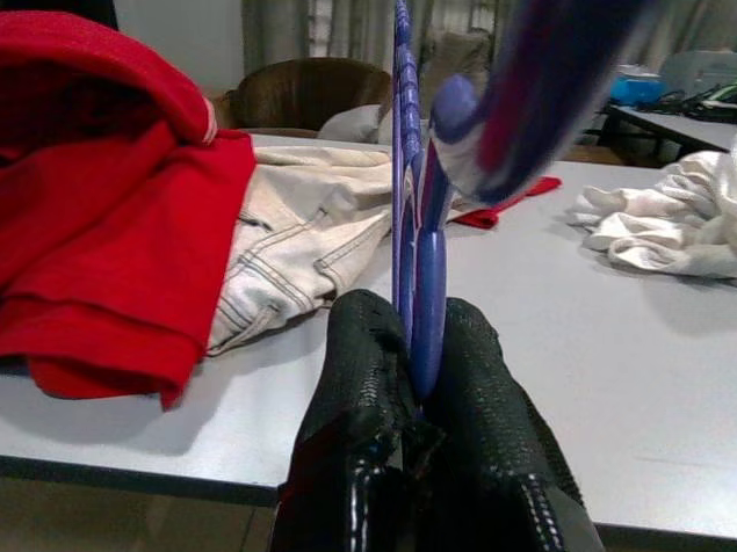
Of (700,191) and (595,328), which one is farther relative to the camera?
(700,191)

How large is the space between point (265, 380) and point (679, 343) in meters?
0.29

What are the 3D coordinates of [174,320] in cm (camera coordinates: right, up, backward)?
(-10.3, -2.4, -25.2)

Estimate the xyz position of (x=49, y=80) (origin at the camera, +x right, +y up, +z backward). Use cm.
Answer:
(-21.4, 13.1, -31.6)

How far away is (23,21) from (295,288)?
256mm

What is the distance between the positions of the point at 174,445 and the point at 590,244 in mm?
420

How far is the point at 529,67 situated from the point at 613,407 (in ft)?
0.94

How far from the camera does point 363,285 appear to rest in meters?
0.38

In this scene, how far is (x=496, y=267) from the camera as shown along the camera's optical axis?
43.0 cm

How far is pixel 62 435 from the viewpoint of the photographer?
0.770ft

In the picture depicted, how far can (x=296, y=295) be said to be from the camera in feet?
1.00

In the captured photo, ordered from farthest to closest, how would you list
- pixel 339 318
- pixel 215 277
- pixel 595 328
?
pixel 595 328 → pixel 215 277 → pixel 339 318

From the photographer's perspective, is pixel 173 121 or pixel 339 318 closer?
pixel 339 318

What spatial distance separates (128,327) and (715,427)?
0.33 metres

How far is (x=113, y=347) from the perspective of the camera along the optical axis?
0.24 m

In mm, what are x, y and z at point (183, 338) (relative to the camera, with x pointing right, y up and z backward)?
(-97, -33, -249)

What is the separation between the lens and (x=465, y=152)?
5.7cm

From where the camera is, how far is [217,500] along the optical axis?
224 millimetres

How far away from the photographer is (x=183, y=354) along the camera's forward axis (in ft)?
0.80

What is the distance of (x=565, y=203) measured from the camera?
0.60 metres

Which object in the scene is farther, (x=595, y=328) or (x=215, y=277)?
(x=595, y=328)

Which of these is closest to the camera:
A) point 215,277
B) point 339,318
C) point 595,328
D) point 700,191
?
point 339,318

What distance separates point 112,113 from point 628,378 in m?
0.41
